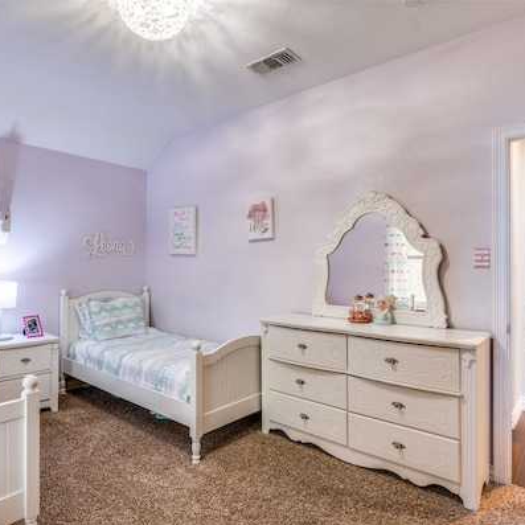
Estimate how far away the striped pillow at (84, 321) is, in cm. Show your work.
Opposite edges: (81, 300), (86, 338)
Physical span ~ 38.0 cm
Apparent span = sqrt((86 - 81)**2 + (338 - 300)**2) = 38 px
Focal length ~ 400 px
Distance from the camera = focal length * physical span / apparent span = 400 * 38.0 / 38 = 400.0 cm
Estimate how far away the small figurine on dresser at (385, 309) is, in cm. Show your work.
Opposite edges: (384, 294), (384, 325)
Physical span ~ 20.8 cm
Apparent span = 325 - 294 = 31 px
Distance from the camera = focal length * physical span / apparent span = 400 * 20.8 / 31 = 268.4 cm
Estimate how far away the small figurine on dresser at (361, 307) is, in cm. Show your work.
Opposite edges: (359, 295), (359, 323)
Physical span ~ 19.8 cm
Apparent span = 323 - 295 = 28 px
Distance from the camera = focal length * physical span / apparent span = 400 * 19.8 / 28 = 282.9 cm
